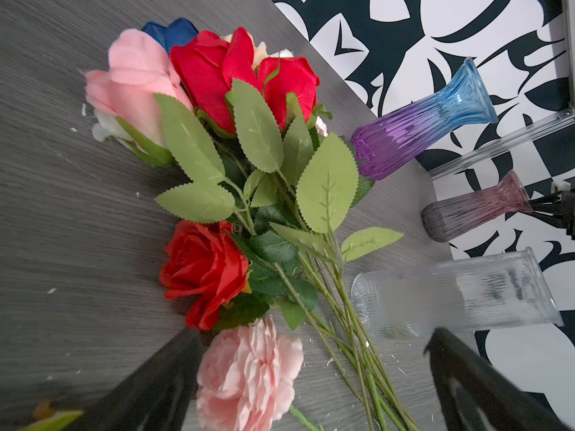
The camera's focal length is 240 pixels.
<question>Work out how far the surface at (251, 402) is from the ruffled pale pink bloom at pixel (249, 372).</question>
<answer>15 millimetres</answer>
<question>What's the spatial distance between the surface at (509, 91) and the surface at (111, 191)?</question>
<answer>884 millimetres</answer>
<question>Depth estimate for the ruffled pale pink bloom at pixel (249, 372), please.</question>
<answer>156 millimetres</answer>
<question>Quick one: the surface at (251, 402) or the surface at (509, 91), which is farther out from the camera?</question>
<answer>the surface at (509, 91)</answer>
